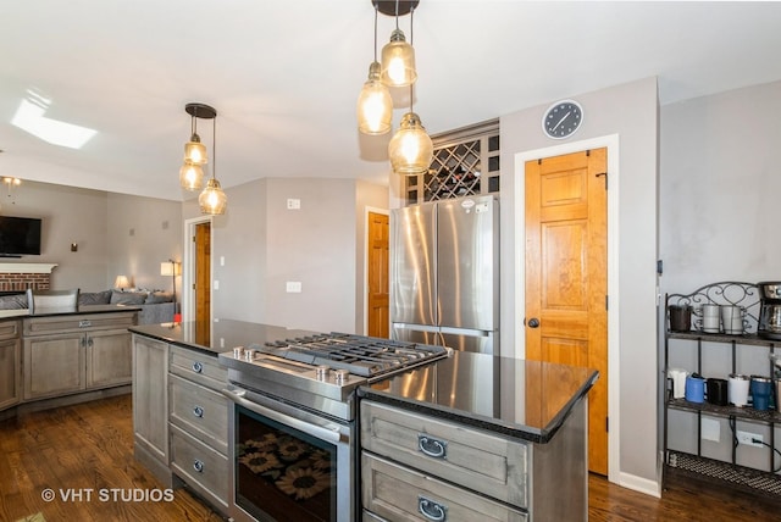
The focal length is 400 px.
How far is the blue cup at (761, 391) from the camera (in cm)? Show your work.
Opposite edges: (761, 376), (761, 410)
Real span ≈ 19.7 cm
Span in the image = 410 − 376 = 34 px
Depth = focal length × real span ÷ span in the image = 400 × 19.7 ÷ 34 = 231.8 cm
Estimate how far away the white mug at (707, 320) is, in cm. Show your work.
Opposite edges: (709, 303), (709, 333)
Real span ≈ 18.5 cm
Span in the image = 333 − 303 = 30 px
Depth = focal length × real span ÷ span in the image = 400 × 18.5 ÷ 30 = 246.7 cm
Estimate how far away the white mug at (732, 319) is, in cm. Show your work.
Opposite edges: (732, 304), (732, 335)
Real span ≈ 18.1 cm
Span in the image = 335 − 304 = 31 px
Depth = focal length × real span ÷ span in the image = 400 × 18.1 ÷ 31 = 233.5 cm
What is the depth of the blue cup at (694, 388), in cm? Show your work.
Opposite edges: (695, 374), (695, 403)
Real span ≈ 17.8 cm
Span in the image = 403 − 374 = 29 px
Depth = focal length × real span ÷ span in the image = 400 × 17.8 ÷ 29 = 245.5 cm
